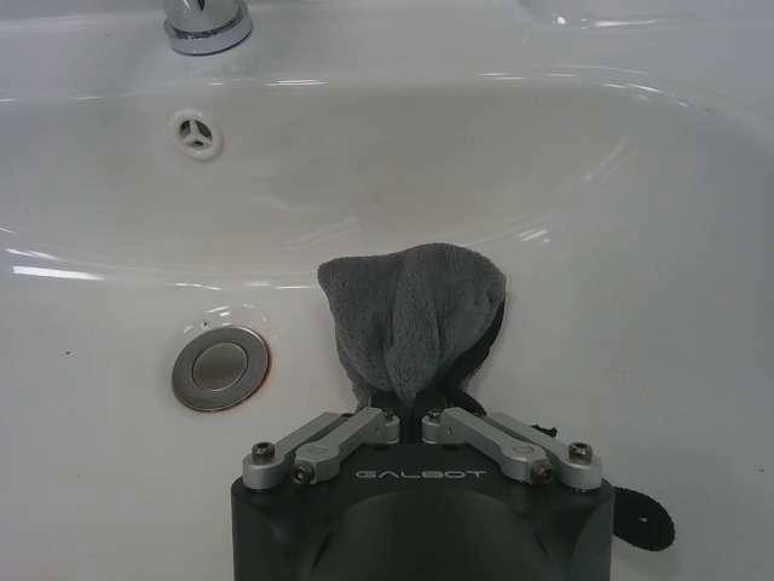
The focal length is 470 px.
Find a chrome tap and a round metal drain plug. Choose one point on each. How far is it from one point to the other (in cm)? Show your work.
Chrome tap: at (204, 21), depth ≈ 26.0 cm
Round metal drain plug: at (220, 367), depth ≈ 28.6 cm
Offset in the image plane ≈ 19.7 cm
Depth offset = 28.6 - 26.0 = 2.6 cm
Total distance = √(offset in the image plane² + depth offset²) = √(19.7² + 2.6²) = 19.9 cm
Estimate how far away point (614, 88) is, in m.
0.22
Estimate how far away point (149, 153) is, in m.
0.27
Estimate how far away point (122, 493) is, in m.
0.24
